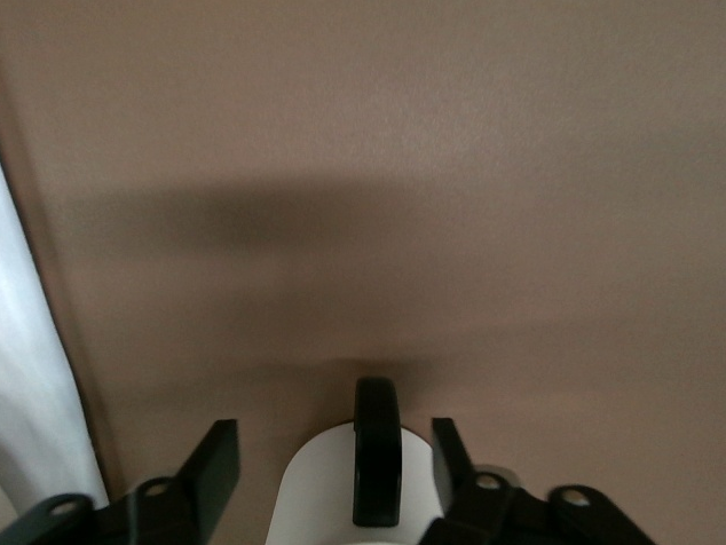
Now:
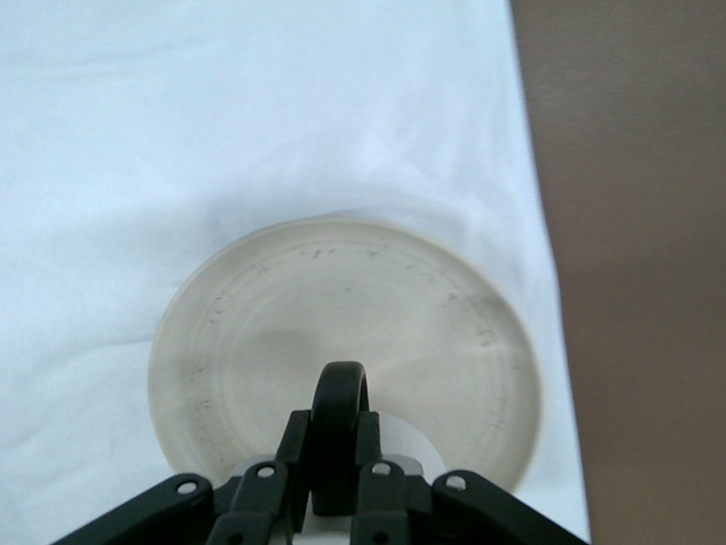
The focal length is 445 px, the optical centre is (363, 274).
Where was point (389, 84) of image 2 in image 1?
out of view
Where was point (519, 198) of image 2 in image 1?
[27, 344]
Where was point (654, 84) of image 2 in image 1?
[176, 234]
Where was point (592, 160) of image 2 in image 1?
[117, 309]
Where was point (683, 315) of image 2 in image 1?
[239, 483]
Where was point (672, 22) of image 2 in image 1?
[187, 171]
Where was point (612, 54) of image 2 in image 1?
[125, 196]
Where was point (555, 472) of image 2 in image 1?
out of view
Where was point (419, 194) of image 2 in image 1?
out of view
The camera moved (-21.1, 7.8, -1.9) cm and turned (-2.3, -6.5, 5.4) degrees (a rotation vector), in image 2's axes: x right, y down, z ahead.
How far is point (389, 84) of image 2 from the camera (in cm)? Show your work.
Match in image 1: out of view, so can't triangulate
Depth ≈ 22.7 cm
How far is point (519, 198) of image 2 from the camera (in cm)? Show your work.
Match in image 1: (27, 344)
Lens distortion: small
Corrected for the turn = (27, 344) rotated by (2.3, 6.5, -5.4) degrees = (108, 348)
Shift in x = 108 − 519 = -411 px
Pixels from centre = 108 − 363 = -255 px
Depth = (focal length × move right − pixels from centre × move ahead) / shift = (445 × (-21.1) − (-255) × (-1.9)) / (-411) = (-9389.5 − 484.5) / (-411) = -9874 / (-411) = 24.0 cm
